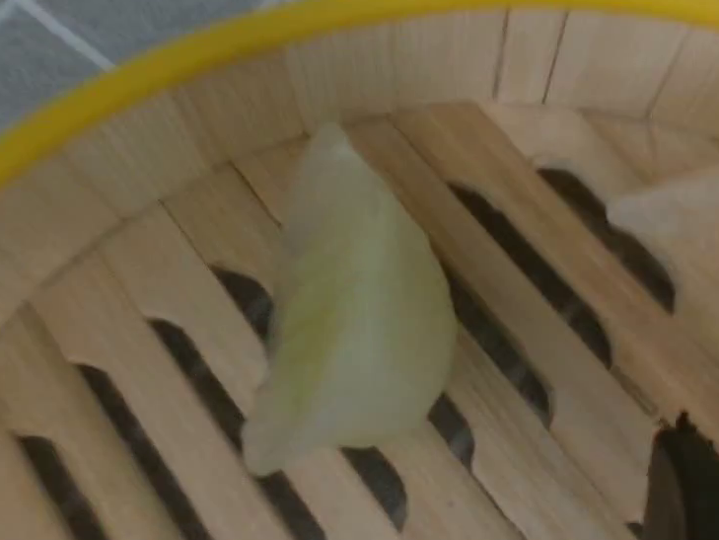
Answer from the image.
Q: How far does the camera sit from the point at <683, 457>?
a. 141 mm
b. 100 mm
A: b. 100 mm
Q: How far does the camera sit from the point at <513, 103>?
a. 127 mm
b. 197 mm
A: b. 197 mm
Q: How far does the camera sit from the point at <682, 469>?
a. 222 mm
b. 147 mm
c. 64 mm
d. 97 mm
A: d. 97 mm
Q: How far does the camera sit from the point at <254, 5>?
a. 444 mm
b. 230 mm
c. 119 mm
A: b. 230 mm
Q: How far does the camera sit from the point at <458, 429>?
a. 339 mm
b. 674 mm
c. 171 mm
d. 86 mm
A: c. 171 mm
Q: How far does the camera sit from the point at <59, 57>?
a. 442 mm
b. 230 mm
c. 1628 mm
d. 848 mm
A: b. 230 mm
